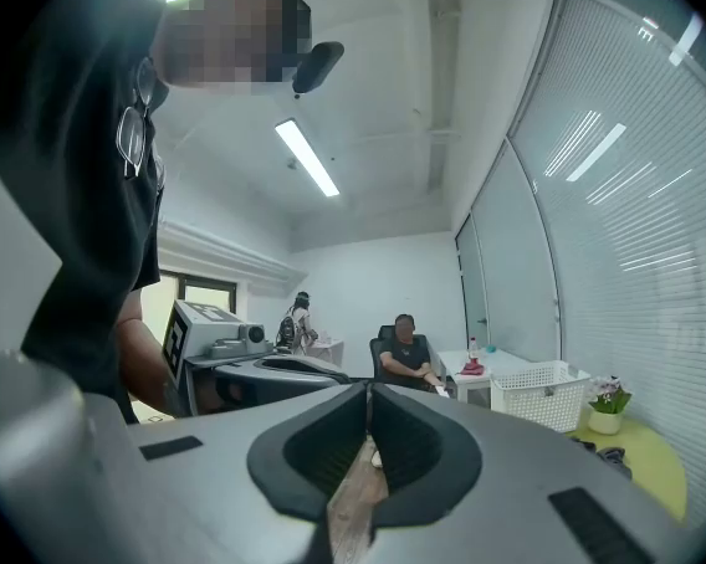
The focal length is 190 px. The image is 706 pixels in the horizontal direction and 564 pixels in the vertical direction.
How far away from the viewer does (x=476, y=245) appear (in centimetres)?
194.7

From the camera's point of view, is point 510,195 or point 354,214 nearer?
point 510,195

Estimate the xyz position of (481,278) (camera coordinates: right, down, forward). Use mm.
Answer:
(1509, -45, 1917)

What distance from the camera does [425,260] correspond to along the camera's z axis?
9.994 feet

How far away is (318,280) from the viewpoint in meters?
3.61

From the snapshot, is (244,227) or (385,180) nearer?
(244,227)

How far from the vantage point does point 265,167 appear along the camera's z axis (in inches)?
96.92

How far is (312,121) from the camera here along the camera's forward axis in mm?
1884

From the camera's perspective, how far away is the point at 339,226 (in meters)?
3.66

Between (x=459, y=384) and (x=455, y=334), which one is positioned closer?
(x=459, y=384)

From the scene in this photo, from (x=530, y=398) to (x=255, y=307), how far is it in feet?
11.06

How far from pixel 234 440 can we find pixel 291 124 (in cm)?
203.9

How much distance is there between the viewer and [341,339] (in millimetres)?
3289

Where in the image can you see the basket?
(537, 391)

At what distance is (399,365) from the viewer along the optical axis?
1509 mm

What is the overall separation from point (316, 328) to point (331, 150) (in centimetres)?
298.9

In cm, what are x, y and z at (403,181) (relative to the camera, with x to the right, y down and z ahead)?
(90.1, -185.5, 315.3)

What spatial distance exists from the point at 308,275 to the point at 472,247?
2.90m
